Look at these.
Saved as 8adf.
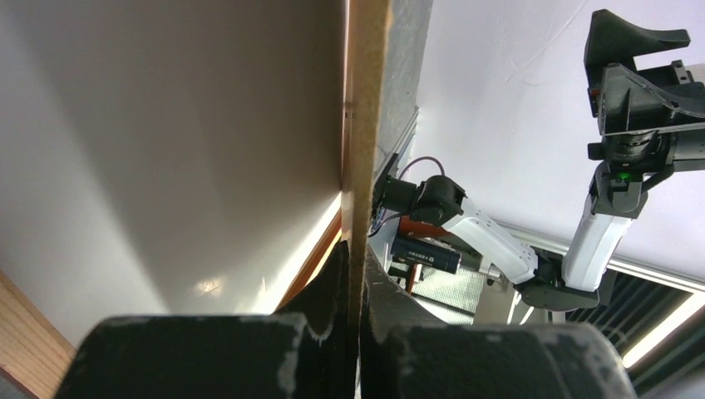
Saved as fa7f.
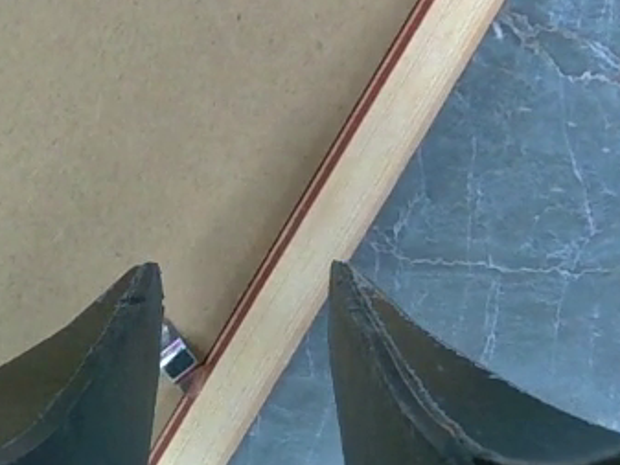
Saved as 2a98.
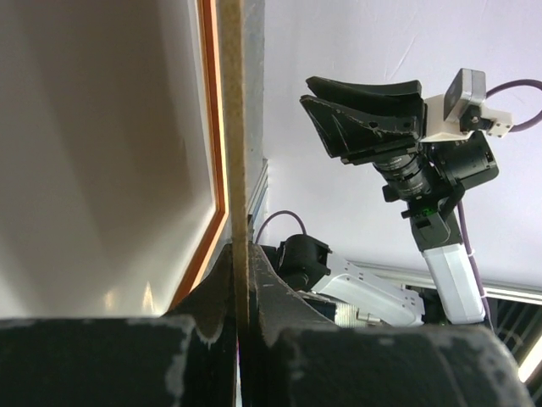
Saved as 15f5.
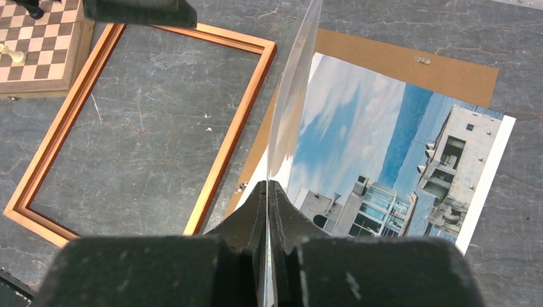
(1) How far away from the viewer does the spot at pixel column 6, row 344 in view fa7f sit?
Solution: 17.1 cm.
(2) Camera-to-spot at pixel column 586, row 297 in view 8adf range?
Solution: 62.9 cm.
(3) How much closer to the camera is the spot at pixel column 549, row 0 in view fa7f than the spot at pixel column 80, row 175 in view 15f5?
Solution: 27.9 cm.
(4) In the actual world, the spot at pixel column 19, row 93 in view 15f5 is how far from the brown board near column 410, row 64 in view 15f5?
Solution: 71.1 cm.
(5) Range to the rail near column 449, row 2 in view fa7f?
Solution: 18.2 cm.
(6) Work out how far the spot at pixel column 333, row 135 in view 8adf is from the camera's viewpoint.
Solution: 38.6 cm.
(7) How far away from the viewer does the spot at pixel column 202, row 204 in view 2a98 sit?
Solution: 42.7 cm.
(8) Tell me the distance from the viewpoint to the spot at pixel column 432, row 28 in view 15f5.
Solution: 43.1 cm.
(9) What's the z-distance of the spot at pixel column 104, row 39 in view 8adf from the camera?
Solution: 13.4 cm.
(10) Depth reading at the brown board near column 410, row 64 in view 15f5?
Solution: 42.1 cm.
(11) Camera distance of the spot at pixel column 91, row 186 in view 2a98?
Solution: 21.6 cm.
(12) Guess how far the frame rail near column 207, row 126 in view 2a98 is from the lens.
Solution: 41.9 cm.
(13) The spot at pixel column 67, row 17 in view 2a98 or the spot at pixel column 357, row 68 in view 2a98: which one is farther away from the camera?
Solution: The spot at pixel column 357, row 68 in view 2a98.
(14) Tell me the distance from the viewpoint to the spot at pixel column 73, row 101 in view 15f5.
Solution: 50.4 cm.
